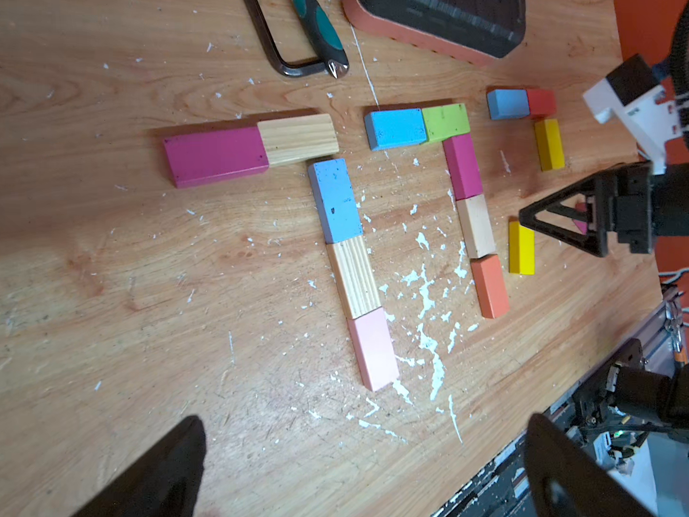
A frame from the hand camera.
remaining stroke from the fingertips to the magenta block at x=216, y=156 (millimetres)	154
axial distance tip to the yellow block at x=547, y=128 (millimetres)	371
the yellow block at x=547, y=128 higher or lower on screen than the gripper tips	higher
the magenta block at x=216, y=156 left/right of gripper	left
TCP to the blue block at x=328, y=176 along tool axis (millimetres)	189
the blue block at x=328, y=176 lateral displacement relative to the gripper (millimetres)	left 28
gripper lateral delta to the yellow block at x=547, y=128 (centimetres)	right 23.4
